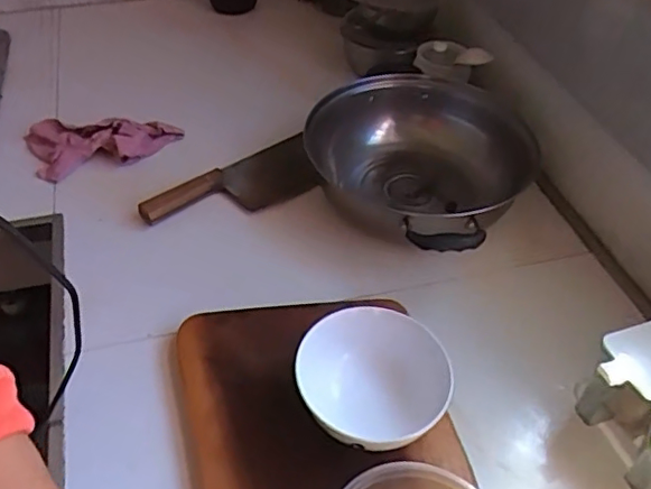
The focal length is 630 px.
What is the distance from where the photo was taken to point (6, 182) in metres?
0.80

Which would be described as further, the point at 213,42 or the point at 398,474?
the point at 213,42

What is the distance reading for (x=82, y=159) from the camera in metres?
0.82

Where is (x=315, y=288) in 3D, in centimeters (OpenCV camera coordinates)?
(-1.2, 4.9, 70.7)

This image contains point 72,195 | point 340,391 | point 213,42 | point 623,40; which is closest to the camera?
point 340,391

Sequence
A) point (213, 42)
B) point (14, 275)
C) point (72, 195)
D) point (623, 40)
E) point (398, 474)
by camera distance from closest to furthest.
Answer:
point (398, 474), point (623, 40), point (72, 195), point (14, 275), point (213, 42)

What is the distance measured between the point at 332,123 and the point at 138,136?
0.26 metres

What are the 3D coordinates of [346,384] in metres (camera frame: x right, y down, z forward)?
(0.018, 0.123, 0.562)

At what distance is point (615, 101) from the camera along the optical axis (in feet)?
2.36

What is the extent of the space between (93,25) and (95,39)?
0.03 meters

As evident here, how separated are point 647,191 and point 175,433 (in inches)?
22.07

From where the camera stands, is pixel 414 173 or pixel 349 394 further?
pixel 414 173

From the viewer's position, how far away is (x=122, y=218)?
0.77 meters

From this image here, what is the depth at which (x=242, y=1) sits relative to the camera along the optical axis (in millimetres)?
1165

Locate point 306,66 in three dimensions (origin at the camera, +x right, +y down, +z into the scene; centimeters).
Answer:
(-3.2, -29.6, 105.3)

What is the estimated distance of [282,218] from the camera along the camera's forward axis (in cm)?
77.3

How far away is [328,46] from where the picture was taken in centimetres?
101.2

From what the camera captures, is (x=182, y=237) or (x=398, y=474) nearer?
(x=398, y=474)

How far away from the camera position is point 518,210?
30.94 inches

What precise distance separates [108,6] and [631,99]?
0.90 m

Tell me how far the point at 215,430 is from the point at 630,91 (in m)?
0.56

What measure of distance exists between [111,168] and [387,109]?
1.235ft

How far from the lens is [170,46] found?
1142 mm
